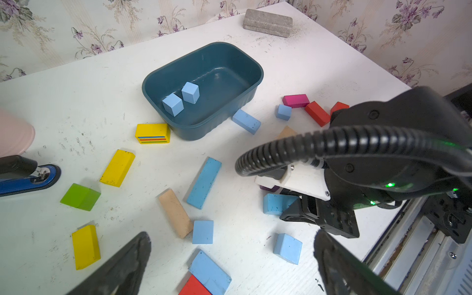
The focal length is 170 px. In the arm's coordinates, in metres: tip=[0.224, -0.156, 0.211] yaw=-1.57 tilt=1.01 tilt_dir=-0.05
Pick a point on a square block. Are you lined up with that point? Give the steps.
Square block: pixel (202, 232)
Where the gripper would land if lowered vertically: (224, 246)
Offset right in the picture ~ -0.034 m
Offset up in the picture ~ 0.017 m
Picture right, in the arm's axes = (cos(yaw), sin(yaw)) = (cos(-1.57), sin(-1.57)) = (0.001, -1.000)
Picture up, in the arm's axes = (-sin(yaw), cos(yaw)) = (1.000, 0.001)
Move = offset right * picture right + offset up * picture up = -0.034 * (0.001, -1.000) + 0.017 * (1.000, 0.001) = (0.017, 0.034) m
Goal = tip + move = (0.224, -0.156) + (0.017, 0.034) = (0.241, -0.122) m
Length of the move = sqrt(0.017**2 + 0.034**2) = 0.038 m
Lined up (within 0.02 m)? 0.038 >= 0.02, so no
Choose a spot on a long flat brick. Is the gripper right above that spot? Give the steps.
Long flat brick: pixel (203, 182)
Where the gripper would land if lowered vertically: (224, 246)
Offset right in the picture ~ -0.040 m
Offset up in the picture ~ 0.094 m
Picture right, in the arm's axes = (cos(yaw), sin(yaw)) = (cos(-1.57), sin(-1.57)) = (0.001, -1.000)
Picture up, in the arm's axes = (-sin(yaw), cos(yaw)) = (1.000, 0.001)
Move = offset right * picture right + offset up * picture up = -0.040 * (0.001, -1.000) + 0.094 * (1.000, 0.001) = (0.094, 0.040) m
Goal = tip + move = (0.224, -0.156) + (0.094, 0.040) = (0.318, -0.116) m
Length of the move = sqrt(0.094**2 + 0.040**2) = 0.102 m
Lined up (within 0.02 m)? 0.102 >= 0.02, so no
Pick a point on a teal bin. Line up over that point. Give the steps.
Teal bin: pixel (204, 54)
Where the gripper would land if lowered vertically: (224, 246)
Offset right in the picture ~ -0.059 m
Offset up in the picture ~ 0.380 m
Picture right, in the arm's axes = (cos(yaw), sin(yaw)) = (cos(-1.57), sin(-1.57)) = (0.001, -1.000)
Picture up, in the arm's axes = (-sin(yaw), cos(yaw)) = (1.000, 0.001)
Move = offset right * picture right + offset up * picture up = -0.059 * (0.001, -1.000) + 0.380 * (1.000, 0.001) = (0.380, 0.059) m
Goal = tip + move = (0.224, -0.156) + (0.380, 0.059) = (0.604, -0.097) m
Length of the move = sqrt(0.380**2 + 0.059**2) = 0.385 m
Already lined up (within 0.02 m)? 0.385 >= 0.02, so no
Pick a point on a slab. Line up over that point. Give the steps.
Slab: pixel (210, 272)
Where the gripper would land if lowered vertically: (224, 246)
Offset right in the picture ~ -0.021 m
Offset up in the picture ~ -0.030 m
Picture right, in the arm's axes = (cos(yaw), sin(yaw)) = (cos(-1.57), sin(-1.57)) = (0.001, -1.000)
Picture up, in the arm's axes = (-sin(yaw), cos(yaw)) = (1.000, 0.001)
Move = offset right * picture right + offset up * picture up = -0.021 * (0.001, -1.000) + (-0.030) * (1.000, 0.001) = (-0.030, 0.021) m
Goal = tip + move = (0.224, -0.156) + (-0.030, 0.021) = (0.194, -0.135) m
Length of the move = sqrt((-0.030)**2 + 0.021**2) = 0.037 m
Already lined up (within 0.02 m)? 0.037 >= 0.02, so no
